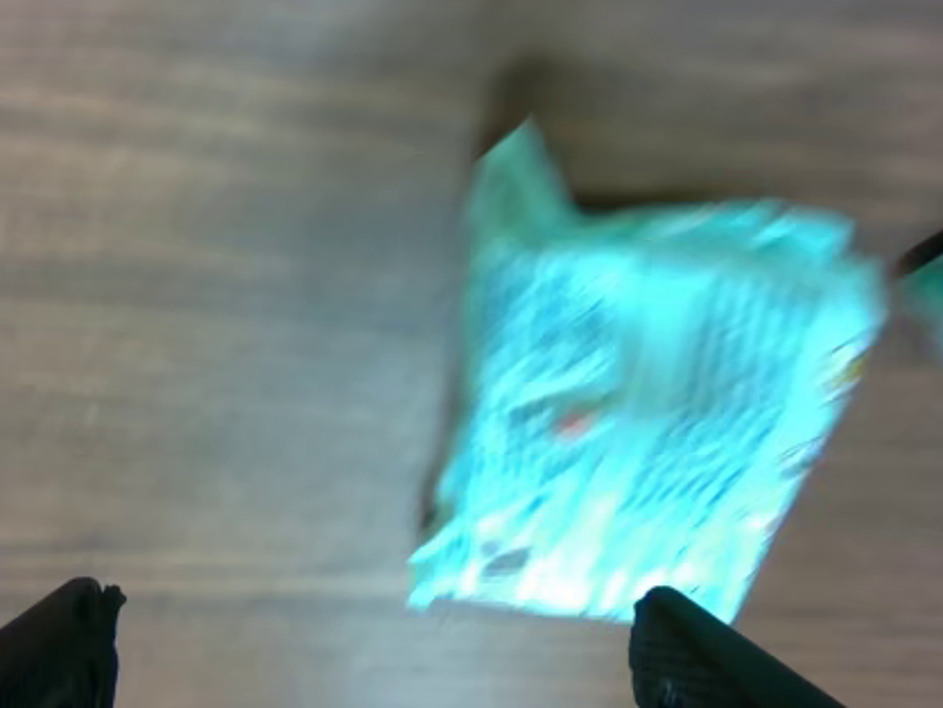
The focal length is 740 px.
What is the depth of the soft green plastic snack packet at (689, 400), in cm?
13.6
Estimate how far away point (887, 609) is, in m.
0.195
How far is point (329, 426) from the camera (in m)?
0.184
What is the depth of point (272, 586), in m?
0.219
